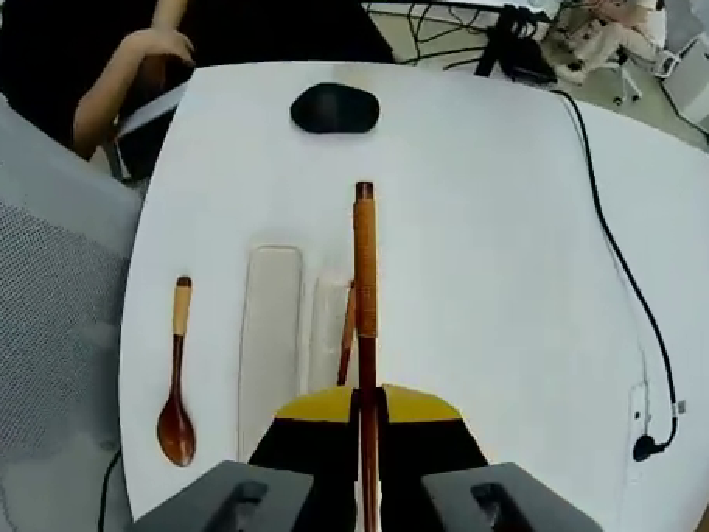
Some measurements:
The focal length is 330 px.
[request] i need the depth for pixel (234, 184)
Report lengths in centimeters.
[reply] 32.3 centimeters
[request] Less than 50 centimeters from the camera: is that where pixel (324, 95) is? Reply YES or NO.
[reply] YES
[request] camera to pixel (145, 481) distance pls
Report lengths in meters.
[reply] 0.228 meters
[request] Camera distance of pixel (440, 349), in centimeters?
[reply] 28.6 centimeters
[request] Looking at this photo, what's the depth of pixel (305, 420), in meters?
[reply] 0.087 meters
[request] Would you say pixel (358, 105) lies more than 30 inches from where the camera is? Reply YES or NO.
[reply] NO
